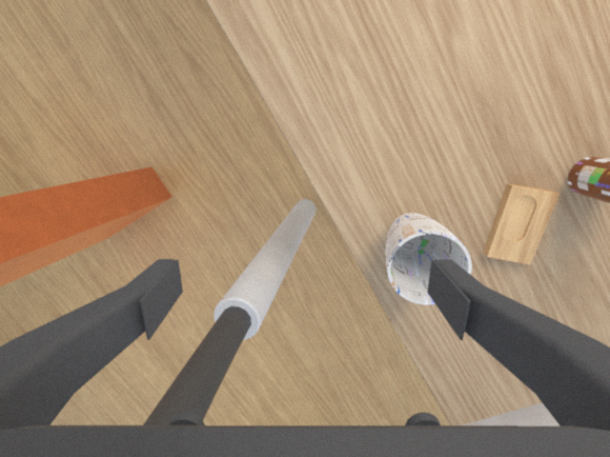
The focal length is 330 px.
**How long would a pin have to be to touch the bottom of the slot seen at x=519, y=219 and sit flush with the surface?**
~0.004 m

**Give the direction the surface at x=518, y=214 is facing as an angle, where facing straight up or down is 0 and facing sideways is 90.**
~0 deg

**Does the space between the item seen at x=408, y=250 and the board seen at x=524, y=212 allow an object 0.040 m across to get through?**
Yes

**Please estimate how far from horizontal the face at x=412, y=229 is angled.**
~89 deg

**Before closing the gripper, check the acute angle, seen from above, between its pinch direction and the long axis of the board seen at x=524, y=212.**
~82 deg

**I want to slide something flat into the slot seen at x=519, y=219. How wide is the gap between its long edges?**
~0.032 m

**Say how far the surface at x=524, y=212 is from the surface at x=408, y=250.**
~0.173 m

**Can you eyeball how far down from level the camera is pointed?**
~70 deg

